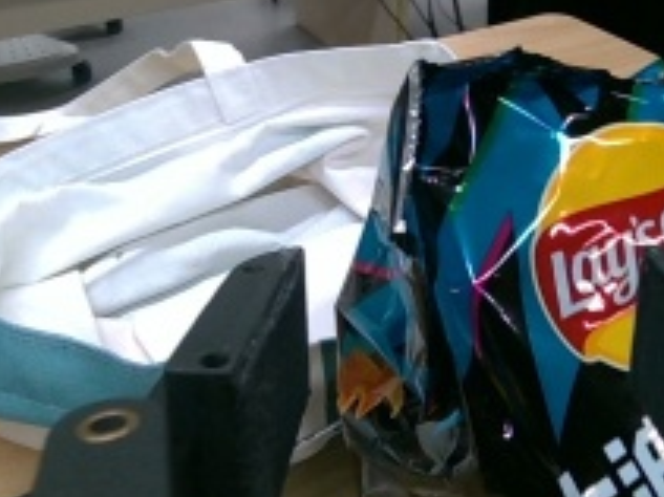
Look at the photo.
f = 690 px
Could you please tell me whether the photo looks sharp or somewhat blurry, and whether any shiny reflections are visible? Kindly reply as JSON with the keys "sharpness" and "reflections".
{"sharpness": "somewhat blurry", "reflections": true}
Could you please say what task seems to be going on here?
Packing a chip bag into a tote bag
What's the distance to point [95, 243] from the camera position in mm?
~375 mm
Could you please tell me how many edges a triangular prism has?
Nine edges
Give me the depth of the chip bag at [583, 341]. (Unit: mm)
~125 mm
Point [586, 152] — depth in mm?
~132 mm
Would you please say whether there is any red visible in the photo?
Yes, there is red visible in the photo.
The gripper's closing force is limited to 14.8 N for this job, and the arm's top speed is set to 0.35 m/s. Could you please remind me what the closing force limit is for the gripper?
The gripper's closing force is limited to 14.8 N.
